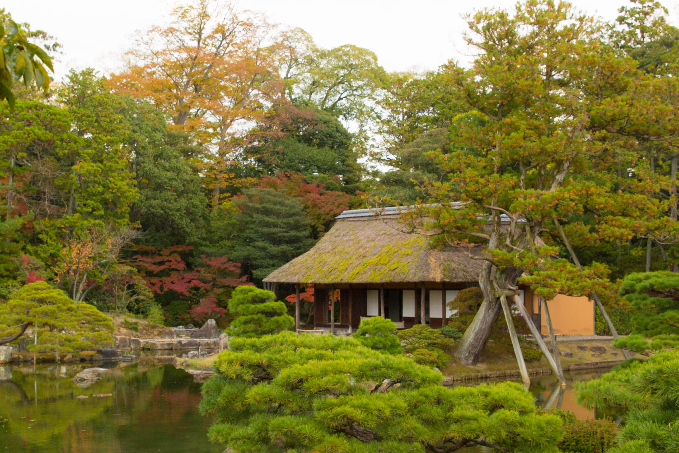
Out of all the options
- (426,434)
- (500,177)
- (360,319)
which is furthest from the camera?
(360,319)

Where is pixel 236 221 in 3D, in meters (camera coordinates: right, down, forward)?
(-3.33, -0.14, 27.32)

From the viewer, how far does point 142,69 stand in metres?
29.8

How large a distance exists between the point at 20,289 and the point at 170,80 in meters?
12.9

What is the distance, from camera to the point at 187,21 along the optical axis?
30241mm

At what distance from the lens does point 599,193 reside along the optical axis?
46.3 ft

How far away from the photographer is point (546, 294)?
14.0 meters

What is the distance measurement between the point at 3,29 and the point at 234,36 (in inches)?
1179

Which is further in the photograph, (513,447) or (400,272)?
(400,272)

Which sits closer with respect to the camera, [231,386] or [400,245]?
[231,386]

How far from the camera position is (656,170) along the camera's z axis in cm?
2471

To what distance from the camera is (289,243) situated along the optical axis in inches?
1034

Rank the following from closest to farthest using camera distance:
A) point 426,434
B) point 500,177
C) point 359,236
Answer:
point 426,434 → point 500,177 → point 359,236

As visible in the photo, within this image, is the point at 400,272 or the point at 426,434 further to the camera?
the point at 400,272

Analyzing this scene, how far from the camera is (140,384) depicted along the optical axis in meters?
16.9

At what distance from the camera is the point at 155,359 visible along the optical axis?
21458 millimetres

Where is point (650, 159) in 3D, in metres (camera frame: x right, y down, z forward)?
(8.21, -1.78, 23.74)

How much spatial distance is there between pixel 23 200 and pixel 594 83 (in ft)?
51.7

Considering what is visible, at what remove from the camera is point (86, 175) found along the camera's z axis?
76.5ft

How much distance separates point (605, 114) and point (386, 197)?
32.0 feet

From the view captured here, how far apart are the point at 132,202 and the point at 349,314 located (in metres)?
7.42

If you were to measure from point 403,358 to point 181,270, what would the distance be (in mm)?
18274

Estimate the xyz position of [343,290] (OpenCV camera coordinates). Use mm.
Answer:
(76, 1666, 22557)
